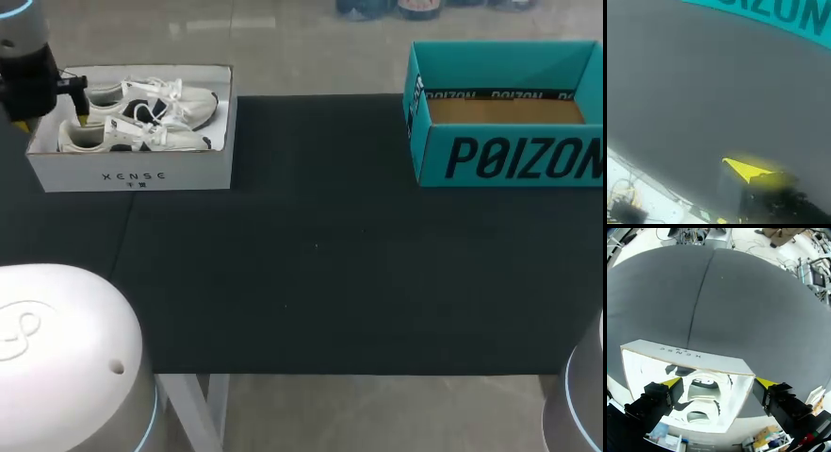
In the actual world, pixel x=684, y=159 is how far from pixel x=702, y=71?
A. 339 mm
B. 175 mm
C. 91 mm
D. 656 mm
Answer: B
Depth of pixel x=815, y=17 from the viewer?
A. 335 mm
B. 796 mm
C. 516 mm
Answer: A
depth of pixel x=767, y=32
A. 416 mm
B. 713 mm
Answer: A
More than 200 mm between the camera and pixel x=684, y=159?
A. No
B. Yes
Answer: B
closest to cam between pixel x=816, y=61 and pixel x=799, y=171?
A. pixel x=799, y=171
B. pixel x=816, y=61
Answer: A
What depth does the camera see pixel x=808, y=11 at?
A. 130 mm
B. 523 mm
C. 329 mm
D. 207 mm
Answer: C
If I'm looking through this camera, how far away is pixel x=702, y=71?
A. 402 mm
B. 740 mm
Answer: A
